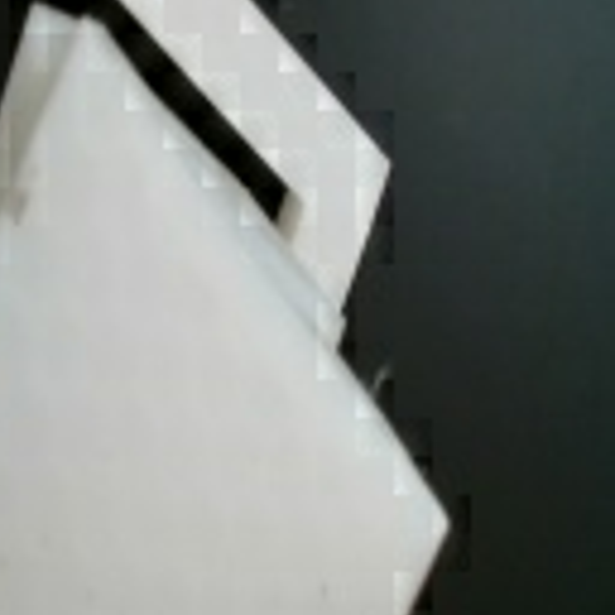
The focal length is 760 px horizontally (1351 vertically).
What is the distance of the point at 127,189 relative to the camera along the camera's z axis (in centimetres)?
8.7

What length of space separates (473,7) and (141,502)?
0.21 m

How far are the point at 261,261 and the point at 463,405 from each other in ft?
0.67

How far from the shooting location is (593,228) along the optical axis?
11.35 inches

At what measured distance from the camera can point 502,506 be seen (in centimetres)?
29.2

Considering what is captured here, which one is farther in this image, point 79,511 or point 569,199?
point 569,199

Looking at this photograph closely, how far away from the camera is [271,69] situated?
0.748ft

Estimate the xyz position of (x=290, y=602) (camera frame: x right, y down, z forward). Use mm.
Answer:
(-2, 21, 95)

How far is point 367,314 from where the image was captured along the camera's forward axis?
273mm

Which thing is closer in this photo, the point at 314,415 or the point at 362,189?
the point at 314,415

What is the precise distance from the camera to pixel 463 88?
272 mm

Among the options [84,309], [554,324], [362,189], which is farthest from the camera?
[554,324]

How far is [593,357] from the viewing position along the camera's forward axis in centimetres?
29.4

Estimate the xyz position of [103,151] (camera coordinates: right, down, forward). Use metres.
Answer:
(-0.023, -0.010, 0.086)

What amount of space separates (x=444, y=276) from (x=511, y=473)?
0.05 meters

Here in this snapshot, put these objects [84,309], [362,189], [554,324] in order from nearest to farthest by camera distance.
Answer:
[84,309], [362,189], [554,324]

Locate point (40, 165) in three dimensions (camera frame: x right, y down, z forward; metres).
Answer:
(-0.031, -0.009, 0.085)

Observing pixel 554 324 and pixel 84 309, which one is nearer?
pixel 84 309

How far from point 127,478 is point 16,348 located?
0.01 meters

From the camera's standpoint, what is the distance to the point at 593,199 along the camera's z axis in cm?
28.7

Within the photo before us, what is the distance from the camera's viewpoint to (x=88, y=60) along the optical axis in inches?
3.34

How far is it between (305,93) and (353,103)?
1.47 inches

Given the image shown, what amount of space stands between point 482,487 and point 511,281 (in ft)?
0.15
